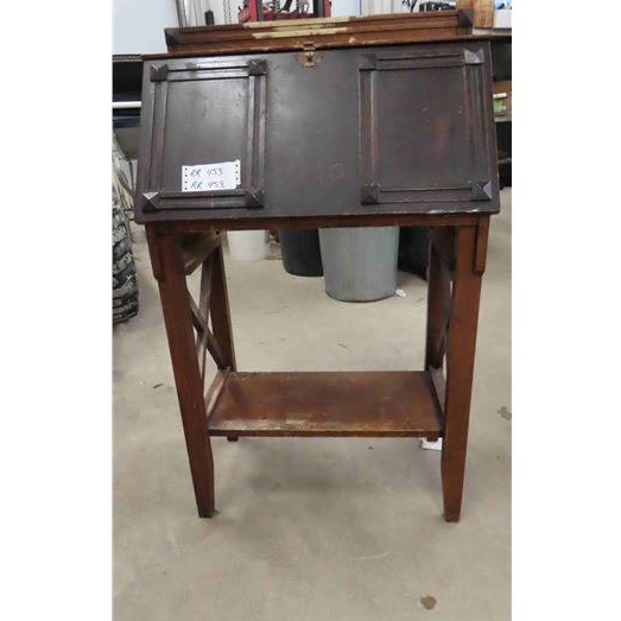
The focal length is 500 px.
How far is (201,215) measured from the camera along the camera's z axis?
1139mm

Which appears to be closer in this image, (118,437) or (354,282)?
(118,437)

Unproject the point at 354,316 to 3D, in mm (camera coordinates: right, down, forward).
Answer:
(242, 33, 2773)

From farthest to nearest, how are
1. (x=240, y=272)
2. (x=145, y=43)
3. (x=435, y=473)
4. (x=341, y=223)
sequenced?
(x=145, y=43), (x=240, y=272), (x=435, y=473), (x=341, y=223)

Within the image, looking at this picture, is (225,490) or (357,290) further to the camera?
(357,290)

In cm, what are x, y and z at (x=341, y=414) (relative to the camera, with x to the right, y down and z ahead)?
(9, 31, 149)

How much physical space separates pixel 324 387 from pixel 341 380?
0.23 feet

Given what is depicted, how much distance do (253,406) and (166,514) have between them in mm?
433

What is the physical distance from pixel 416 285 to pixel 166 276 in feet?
7.02

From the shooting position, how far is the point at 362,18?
1.24 meters

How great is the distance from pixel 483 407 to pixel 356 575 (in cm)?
89

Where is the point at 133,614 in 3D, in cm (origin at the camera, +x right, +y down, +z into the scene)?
(-45, 77, 126)

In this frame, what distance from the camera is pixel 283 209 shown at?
1117 mm

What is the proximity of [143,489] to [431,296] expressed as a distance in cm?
117

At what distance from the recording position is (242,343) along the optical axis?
254cm

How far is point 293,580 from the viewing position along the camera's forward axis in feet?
4.37

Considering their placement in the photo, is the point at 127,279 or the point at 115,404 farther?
the point at 127,279

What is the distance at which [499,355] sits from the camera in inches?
90.2

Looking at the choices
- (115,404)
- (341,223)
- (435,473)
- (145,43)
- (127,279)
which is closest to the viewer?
(341,223)

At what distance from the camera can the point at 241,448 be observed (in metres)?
1.83

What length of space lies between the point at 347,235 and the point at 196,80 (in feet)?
5.51

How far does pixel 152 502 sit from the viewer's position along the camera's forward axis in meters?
1.60

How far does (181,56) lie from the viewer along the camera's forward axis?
1184 mm
